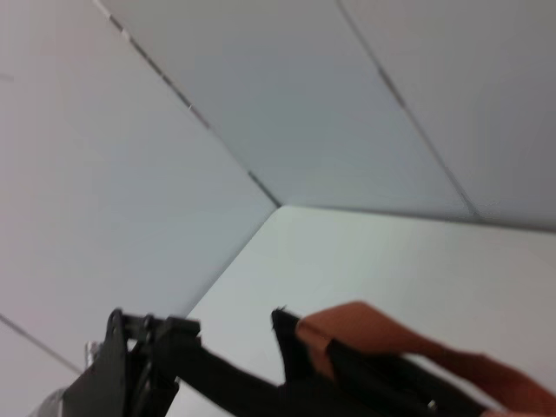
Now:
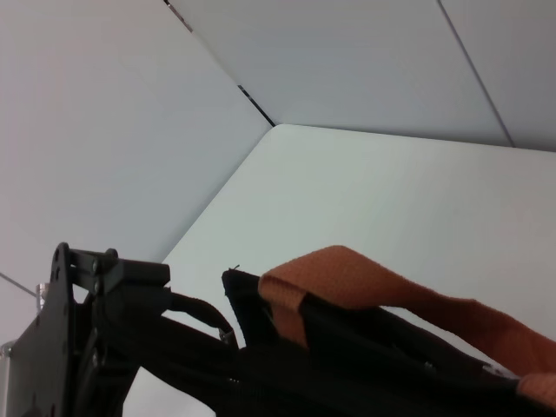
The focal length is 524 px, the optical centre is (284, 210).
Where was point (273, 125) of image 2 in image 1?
[279, 206]
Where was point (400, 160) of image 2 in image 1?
[387, 235]
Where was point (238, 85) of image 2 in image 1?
[248, 171]
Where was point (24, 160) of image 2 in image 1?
[60, 238]
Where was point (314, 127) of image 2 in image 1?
[315, 207]
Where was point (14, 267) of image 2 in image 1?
[44, 334]
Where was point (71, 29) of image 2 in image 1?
[107, 127]
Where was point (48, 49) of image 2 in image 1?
[86, 144]
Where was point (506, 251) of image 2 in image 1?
[474, 312]
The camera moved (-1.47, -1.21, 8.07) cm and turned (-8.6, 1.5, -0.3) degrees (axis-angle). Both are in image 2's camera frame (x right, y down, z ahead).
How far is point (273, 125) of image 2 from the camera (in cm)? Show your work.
In image 1: (279, 206)
Lens distortion: small
Corrected for the turn = (279, 206) rotated by (8.6, -1.5, 0.3) degrees = (265, 127)
Parallax in x = 265 − 273 = -8 px, too small to triangulate
Estimated depth ≈ 81.8 cm
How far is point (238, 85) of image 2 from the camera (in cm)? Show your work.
In image 1: (248, 171)
Lens distortion: small
Corrected for the turn = (248, 171) rotated by (8.6, -1.5, 0.3) degrees = (234, 90)
Parallax in y = 90 − 85 = 5 px, too small to triangulate
Estimated depth ≈ 77.1 cm
